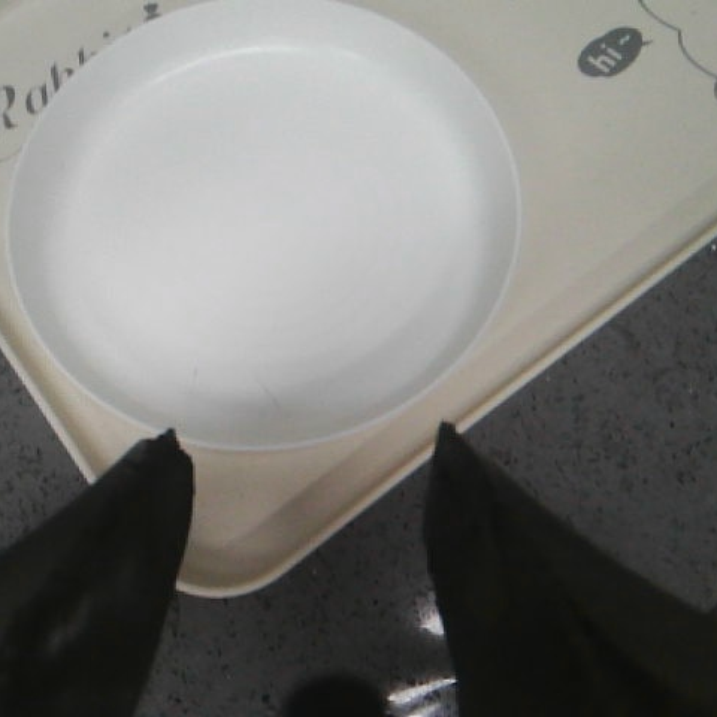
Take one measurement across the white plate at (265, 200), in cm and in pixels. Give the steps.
True size: about 18.3 cm
Opposite edges: (9, 224), (517, 224)
Apparent size = 517 - 9 = 508 px
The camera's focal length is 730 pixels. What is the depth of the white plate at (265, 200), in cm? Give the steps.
Distance from the camera = focal length * true size / apparent size = 730 * 18.3 / 508 = 26.3 cm
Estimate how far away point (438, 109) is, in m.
0.292
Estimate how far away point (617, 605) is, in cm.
7.3
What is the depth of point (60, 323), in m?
0.261
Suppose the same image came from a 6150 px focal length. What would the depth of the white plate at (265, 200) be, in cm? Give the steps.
Distance from the camera = focal length * true size / apparent size = 6150 * 18.3 / 508 = 221.5 cm
